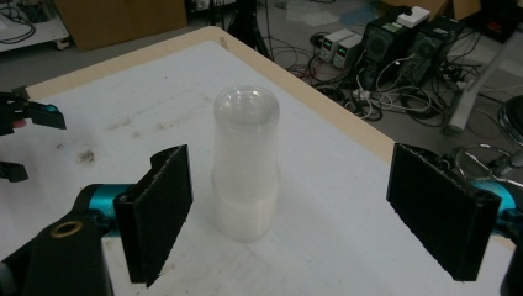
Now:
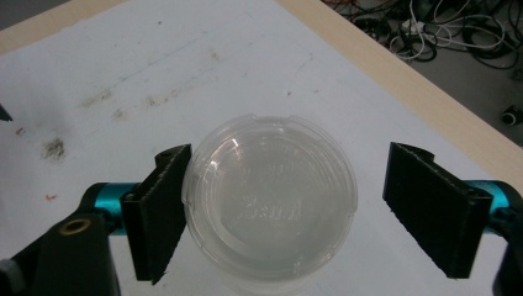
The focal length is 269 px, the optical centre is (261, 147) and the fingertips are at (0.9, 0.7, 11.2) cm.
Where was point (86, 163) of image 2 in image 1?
[111, 166]
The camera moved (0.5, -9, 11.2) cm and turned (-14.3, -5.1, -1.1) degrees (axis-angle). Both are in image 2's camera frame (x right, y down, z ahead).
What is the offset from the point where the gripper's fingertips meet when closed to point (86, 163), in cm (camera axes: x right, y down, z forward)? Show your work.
In image 1: (111, 166)
Lens distortion: small
With the camera's turn undone = (111, 166) rotated by (14.3, 5.1, 1.1) degrees = (139, 96)
Shift in y = 96 - 163 = -67 px
Pixels from centre = 96 - 147 = -51 px
Depth = (focal length * move down - pixels from centre * move ahead) / shift = (269 * (-9) - (-51) * 11.2) / (-67) = (-2421 - (-571.2)) / (-67) = -1849.8 / (-67) = 27.6 cm
Right of the camera = (x - centre x) * depth / focal length = (86 - 261) * 27.6 / 269 = -18.0 cm
Down from the camera = (y - centre y) * depth / focal length = (163 - 147) * 27.6 / 269 = 1.6 cm
Offset = (right, down, depth) - fingertips = (-18.0, 1.6, 27.6) - (0.9, 0.7, 11.2) = (-18.9, 0.9, 16.4) cm
Between the fingers? no
